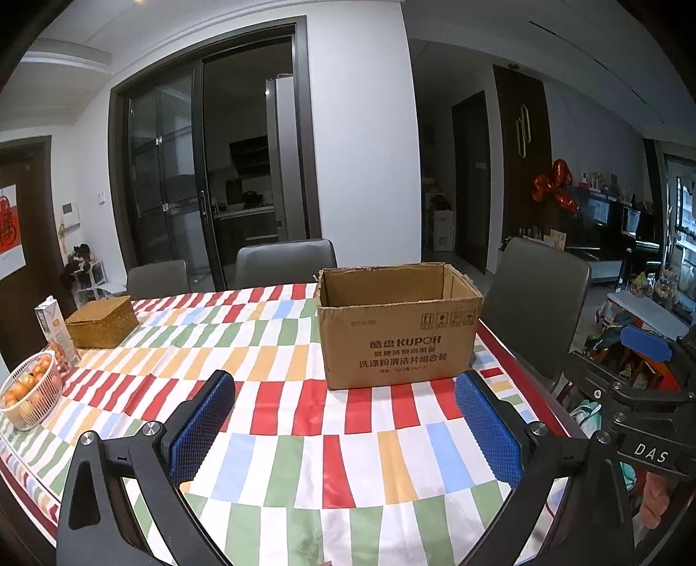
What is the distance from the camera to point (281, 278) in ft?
3.049

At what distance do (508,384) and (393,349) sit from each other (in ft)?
0.704

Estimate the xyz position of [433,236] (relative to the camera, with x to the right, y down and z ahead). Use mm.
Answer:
(1257, -839, 3570)

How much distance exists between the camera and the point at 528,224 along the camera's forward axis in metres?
2.210

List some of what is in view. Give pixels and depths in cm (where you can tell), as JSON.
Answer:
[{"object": "juice carton", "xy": [55, 328]}, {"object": "open brown cardboard box", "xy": [398, 335], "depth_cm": 36.2}, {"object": "table", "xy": [290, 355], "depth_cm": 50.1}, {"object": "striped tablecloth", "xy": [279, 414], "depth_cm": 36.6}, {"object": "woven box", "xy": [102, 322]}]

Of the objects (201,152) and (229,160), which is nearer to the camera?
(201,152)

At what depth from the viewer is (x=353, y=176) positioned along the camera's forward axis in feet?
4.606

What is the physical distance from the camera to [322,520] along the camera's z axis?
21.2 cm

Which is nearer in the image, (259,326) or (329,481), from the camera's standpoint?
(329,481)

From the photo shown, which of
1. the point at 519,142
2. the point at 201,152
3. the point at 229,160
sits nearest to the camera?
the point at 201,152

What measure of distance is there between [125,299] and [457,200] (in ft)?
12.140

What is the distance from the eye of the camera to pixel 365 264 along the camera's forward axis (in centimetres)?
163.1

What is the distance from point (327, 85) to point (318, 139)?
0.347 meters

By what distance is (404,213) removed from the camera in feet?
4.933

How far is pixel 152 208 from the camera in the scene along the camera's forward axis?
151.1 centimetres

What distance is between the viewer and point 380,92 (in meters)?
1.188

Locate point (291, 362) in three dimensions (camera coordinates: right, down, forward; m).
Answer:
(-0.099, 0.124, 0.482)

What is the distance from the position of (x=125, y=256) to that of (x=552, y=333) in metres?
2.533
